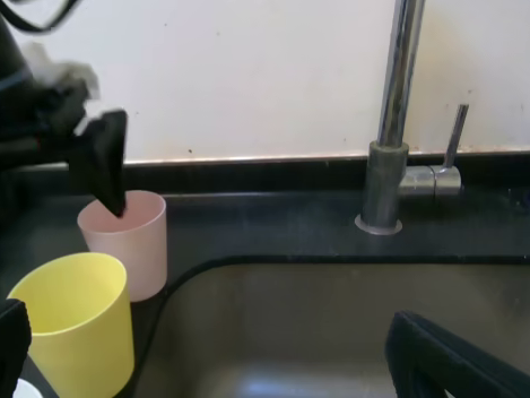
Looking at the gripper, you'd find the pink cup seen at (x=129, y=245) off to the left in this shot.
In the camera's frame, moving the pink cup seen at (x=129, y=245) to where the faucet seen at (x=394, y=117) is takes 23.9 centimeters right, 11.5 centimeters up and 5.2 centimeters forward.
